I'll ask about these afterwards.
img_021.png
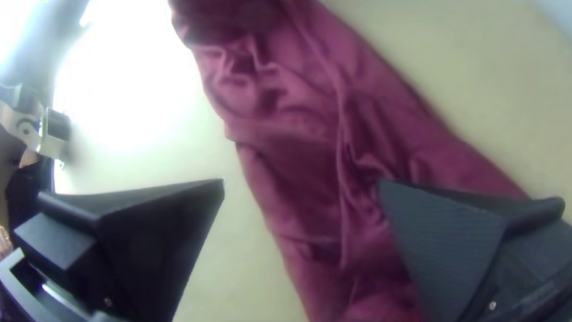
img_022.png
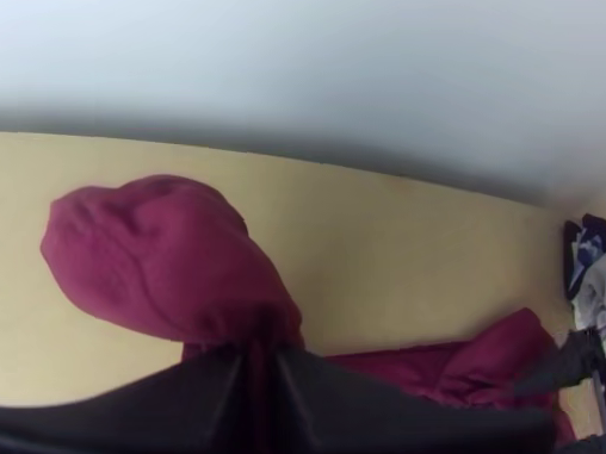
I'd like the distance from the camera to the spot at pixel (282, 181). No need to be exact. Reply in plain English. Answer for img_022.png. Seen from the camera, the spot at pixel (282, 181) lies at a depth of 0.43 m.
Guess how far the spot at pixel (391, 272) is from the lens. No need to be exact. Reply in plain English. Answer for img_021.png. The distance between the lens and the spot at pixel (391, 272) is 0.14 m.
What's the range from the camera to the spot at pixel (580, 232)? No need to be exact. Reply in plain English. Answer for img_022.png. From where the picture was taken, the spot at pixel (580, 232) is about 0.65 m away.
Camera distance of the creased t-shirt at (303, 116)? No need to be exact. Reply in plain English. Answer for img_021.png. Measured from the camera, the creased t-shirt at (303, 116) is 0.18 m away.
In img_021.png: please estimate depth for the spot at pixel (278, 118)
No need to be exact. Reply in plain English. From the lens, the spot at pixel (278, 118) is about 0.19 m away.
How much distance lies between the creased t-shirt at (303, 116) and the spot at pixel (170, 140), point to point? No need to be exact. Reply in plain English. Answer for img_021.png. Taking depth into account, the creased t-shirt at (303, 116) and the spot at pixel (170, 140) are 0.14 m apart.
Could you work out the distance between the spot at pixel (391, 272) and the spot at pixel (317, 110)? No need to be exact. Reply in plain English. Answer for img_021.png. The distance of the spot at pixel (391, 272) from the spot at pixel (317, 110) is about 0.13 m.
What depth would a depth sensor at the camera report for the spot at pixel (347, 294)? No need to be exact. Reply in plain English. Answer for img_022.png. The spot at pixel (347, 294) lies at roughly 0.39 m from the camera.
